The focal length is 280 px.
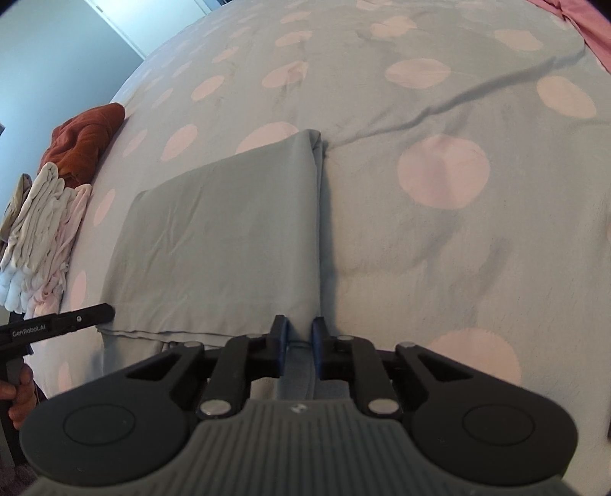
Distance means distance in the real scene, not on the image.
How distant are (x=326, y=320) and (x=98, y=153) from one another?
0.671 meters

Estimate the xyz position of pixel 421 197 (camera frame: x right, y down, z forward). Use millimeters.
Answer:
(85, -41, 187)

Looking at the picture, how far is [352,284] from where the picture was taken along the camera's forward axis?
184 millimetres

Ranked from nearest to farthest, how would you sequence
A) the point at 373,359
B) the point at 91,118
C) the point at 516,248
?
the point at 373,359, the point at 516,248, the point at 91,118

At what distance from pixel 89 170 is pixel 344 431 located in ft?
2.265

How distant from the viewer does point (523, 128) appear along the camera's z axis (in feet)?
0.551

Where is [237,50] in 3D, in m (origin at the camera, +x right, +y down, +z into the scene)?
(-0.134, -0.432, 0.479)

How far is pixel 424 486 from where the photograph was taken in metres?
0.032

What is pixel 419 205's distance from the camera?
185 mm

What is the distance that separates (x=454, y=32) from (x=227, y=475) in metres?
0.451

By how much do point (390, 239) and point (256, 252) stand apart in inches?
3.51

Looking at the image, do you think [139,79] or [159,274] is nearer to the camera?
[159,274]

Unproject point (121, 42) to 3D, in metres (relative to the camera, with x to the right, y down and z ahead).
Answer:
(-1.728, -2.052, 1.745)

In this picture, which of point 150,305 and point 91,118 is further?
point 91,118

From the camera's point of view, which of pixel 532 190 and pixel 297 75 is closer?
pixel 532 190

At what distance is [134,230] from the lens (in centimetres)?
24.8

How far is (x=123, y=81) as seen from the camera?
6.072ft

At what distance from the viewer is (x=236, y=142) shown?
304 millimetres

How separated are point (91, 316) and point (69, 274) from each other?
0.299 meters

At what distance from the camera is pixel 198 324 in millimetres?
178

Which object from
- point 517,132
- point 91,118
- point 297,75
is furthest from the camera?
point 91,118

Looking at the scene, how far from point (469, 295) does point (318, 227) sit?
4.29 inches

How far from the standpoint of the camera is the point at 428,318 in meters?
0.156
